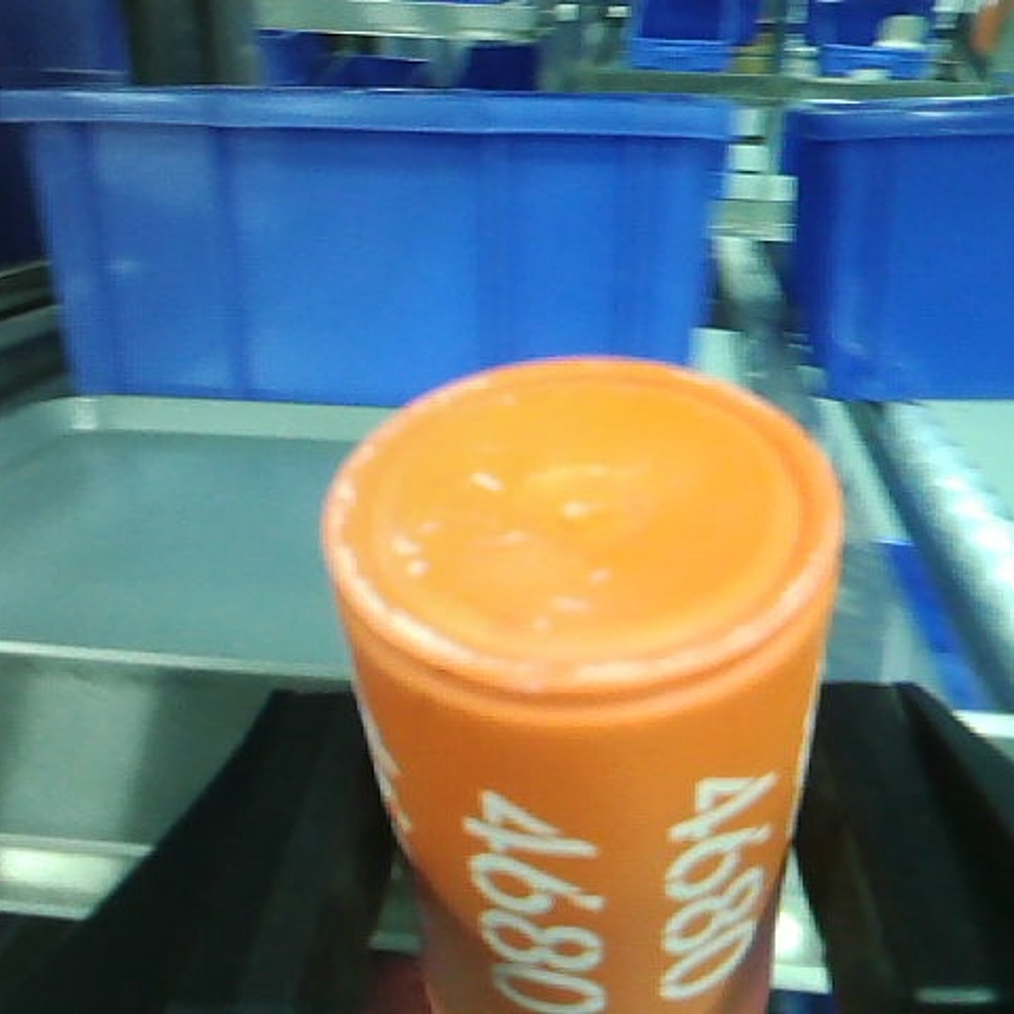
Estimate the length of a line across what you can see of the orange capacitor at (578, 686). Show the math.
Physical size: about 3.8 cm
Edges: (355, 686), (818, 686)
Apparent size = 818 - 355 = 463 px
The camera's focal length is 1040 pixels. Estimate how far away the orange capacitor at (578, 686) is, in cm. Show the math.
Distance from the camera = focal length * physical size / apparent size = 1040 * 3.8 / 463 = 8.5 cm
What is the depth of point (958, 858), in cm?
8.7
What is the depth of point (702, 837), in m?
0.083
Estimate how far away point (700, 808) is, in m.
0.080
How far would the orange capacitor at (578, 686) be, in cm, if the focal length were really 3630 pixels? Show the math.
Distance from the camera = focal length * physical size / apparent size = 3630 * 3.8 / 463 = 29.8 cm
